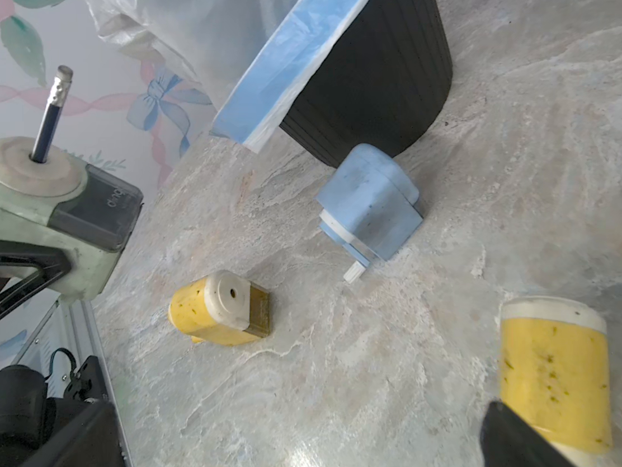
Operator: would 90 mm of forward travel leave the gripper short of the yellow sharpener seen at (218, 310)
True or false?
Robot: True
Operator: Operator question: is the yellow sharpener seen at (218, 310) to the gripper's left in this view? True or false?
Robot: True
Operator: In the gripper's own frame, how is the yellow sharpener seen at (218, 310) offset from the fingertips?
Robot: Left by 80 mm; down by 141 mm; forward by 201 mm
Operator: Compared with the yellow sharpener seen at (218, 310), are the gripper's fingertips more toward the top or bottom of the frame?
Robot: Bottom
